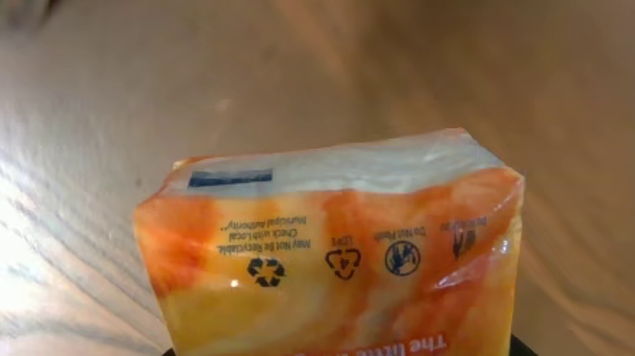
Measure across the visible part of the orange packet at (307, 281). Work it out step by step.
Actual size ≈ 5.1 cm
Edges: (150, 281), (514, 281)
Size in pixels = 514 − 150 = 364 px
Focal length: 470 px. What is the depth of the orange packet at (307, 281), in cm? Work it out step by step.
Depth = focal length × actual size / size in pixels = 470 × 5.1 / 364 = 6.6 cm
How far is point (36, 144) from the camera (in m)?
0.221
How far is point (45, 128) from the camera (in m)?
0.221
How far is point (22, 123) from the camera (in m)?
0.217
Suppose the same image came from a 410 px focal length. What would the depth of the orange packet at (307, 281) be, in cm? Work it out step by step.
Depth = focal length × actual size / size in pixels = 410 × 5.1 / 364 = 5.7 cm
